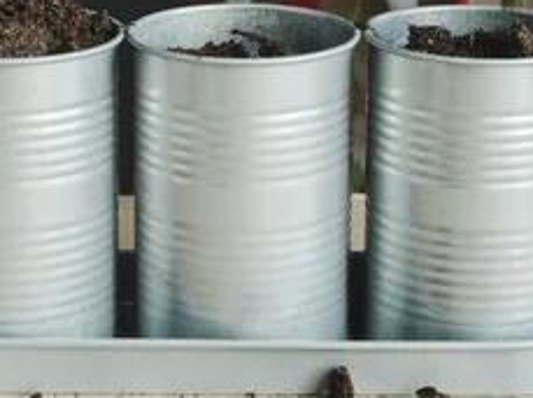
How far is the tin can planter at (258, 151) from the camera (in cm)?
150.7
